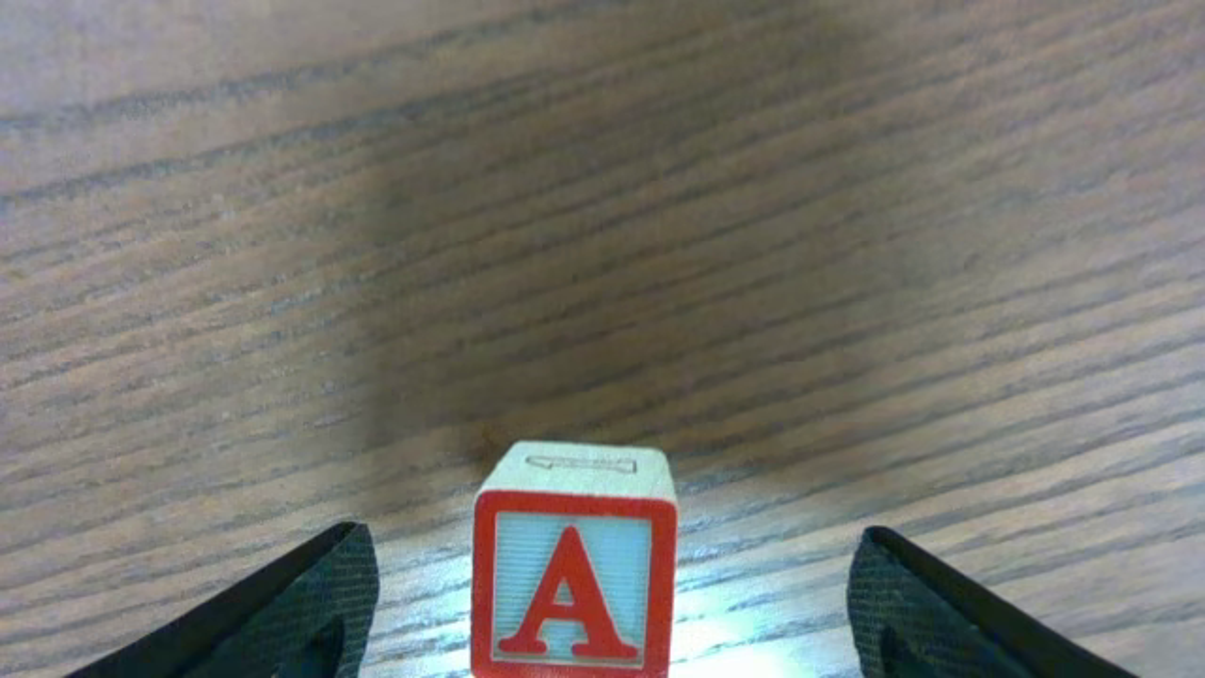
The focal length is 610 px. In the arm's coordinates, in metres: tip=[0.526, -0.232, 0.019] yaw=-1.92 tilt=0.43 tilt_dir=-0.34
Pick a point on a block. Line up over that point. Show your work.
Block: pixel (575, 511)
Spot straight below the gripper: (601, 555)
Offset right in the image ≈ -0.004 m
Offset up in the image ≈ 0.008 m
Image right, in the arm's axes = (cos(yaw), sin(yaw)) = (cos(-1.92), sin(-1.92)) = (-0.342, -0.940)
Image up, in the arm's axes = (-sin(yaw), cos(yaw)) = (0.940, -0.342)
Move = offset right × image right + offset up × image up = -0.004 × (-0.342, -0.940) + 0.008 × (0.940, -0.342) = (0.009, 0.001) m
Goal = tip + move = (0.526, -0.232) + (0.009, 0.001) = (0.535, -0.231) m
Distance to move = √(0.009² + 0.001²) = 0.009 m
Lined up before moving (within 0.02 m)? 0.009 < 0.02, so yes
